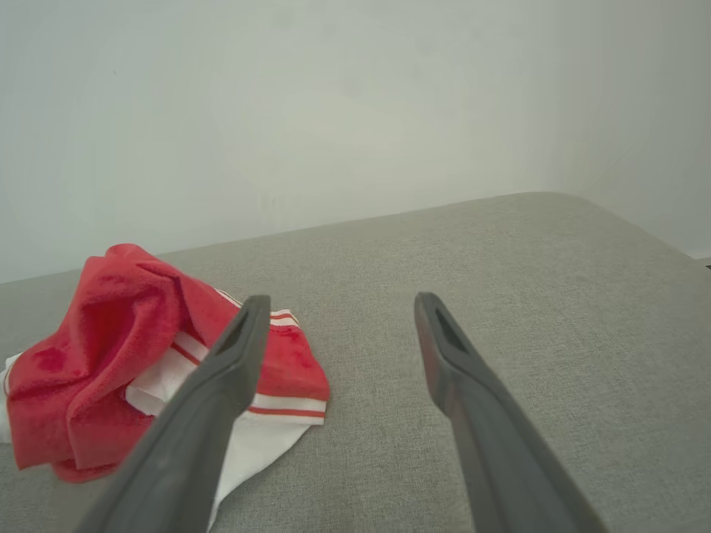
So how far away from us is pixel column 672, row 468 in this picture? 18.2 centimeters
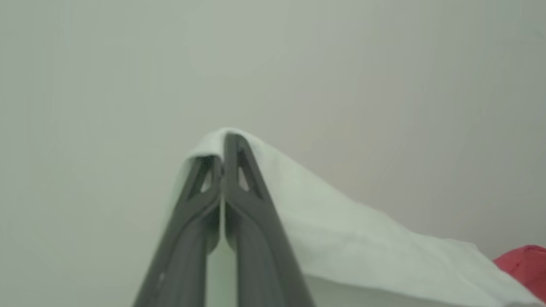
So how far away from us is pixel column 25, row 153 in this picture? 28.8 centimeters
